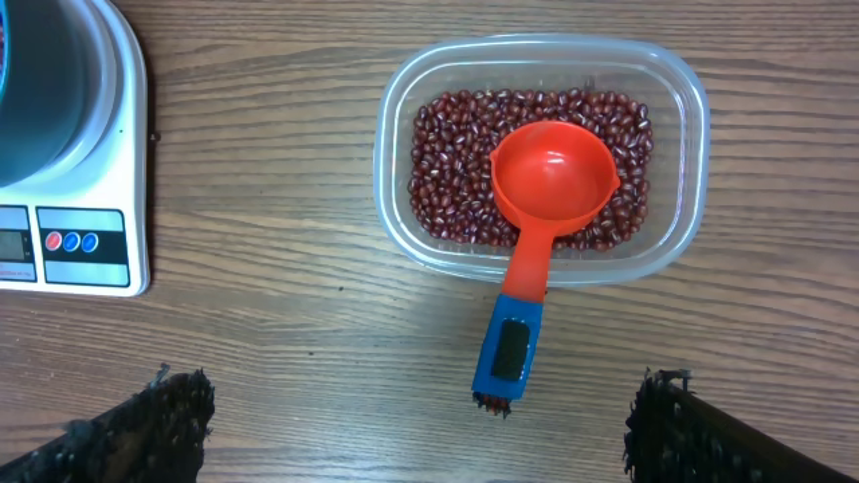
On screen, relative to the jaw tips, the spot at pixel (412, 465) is lower.
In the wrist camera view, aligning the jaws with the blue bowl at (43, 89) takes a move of 8.1 inches left and 1.9 inches up.
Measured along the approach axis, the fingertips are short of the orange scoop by 6.7 inches.
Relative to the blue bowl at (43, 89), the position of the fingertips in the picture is lower.
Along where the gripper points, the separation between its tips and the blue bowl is 6.7 inches.
